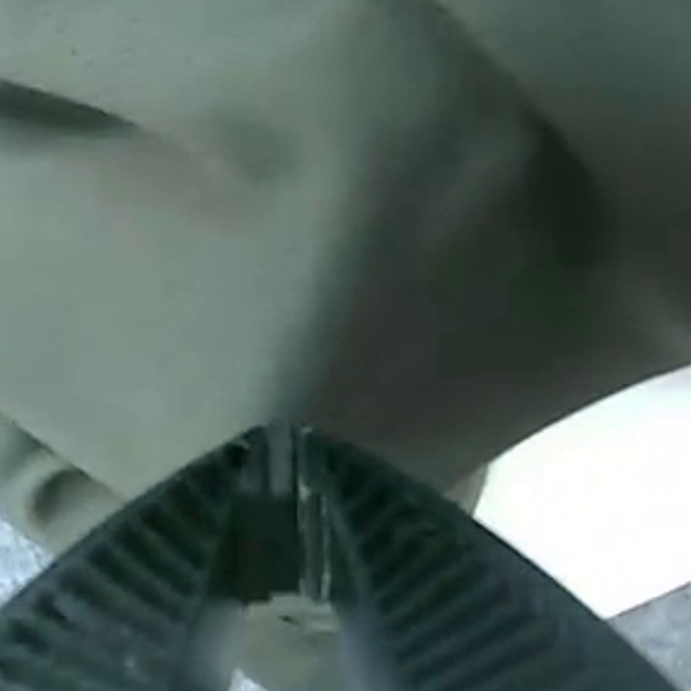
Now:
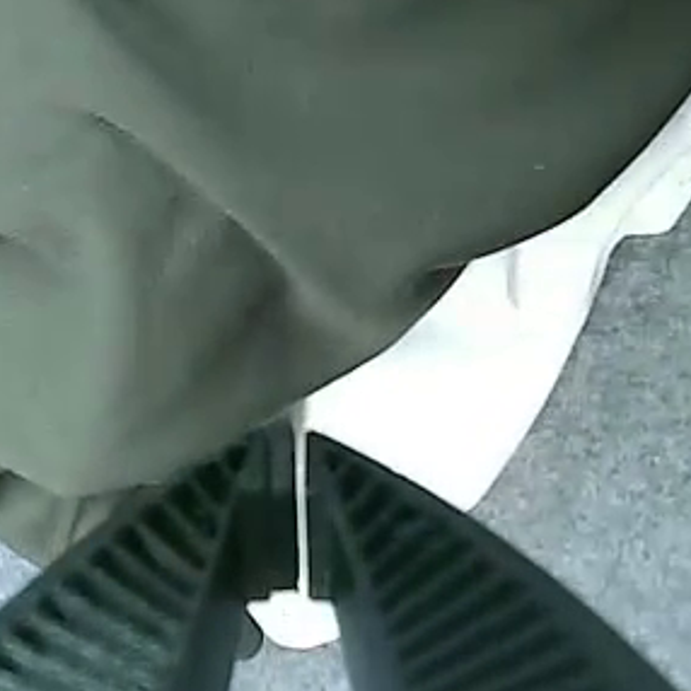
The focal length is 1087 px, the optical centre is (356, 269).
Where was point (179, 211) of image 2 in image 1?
[471, 126]
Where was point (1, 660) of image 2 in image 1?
on the gripper
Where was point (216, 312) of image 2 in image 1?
[484, 292]
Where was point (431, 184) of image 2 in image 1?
out of view
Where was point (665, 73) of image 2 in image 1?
out of view
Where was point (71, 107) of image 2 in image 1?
out of view
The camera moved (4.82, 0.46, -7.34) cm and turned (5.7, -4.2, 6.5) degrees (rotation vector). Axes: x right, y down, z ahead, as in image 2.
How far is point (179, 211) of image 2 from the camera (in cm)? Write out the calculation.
Match in image 1: (471, 126)
Lens distortion: small
Corrected for the turn = (471, 126) rotated by (-5.7, 4.2, -6.5) degrees = (540, 217)
Parallax in x = 540 - 179 = 361 px
Pixels from centre = 540 - 356 = 184 px
Depth = (focal length * move right - pixels from centre * move ahead) / parallax = (1087 * 4.82 - 184 * (-7.34)) / 361 = (5239.34 - (-1350.56)) / 361 = 6589.9 / 361 = 18.3 cm
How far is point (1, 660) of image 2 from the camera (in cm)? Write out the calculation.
Match in image 1: it moves with the camera, so can't triangulate
Depth: about 9.0 cm
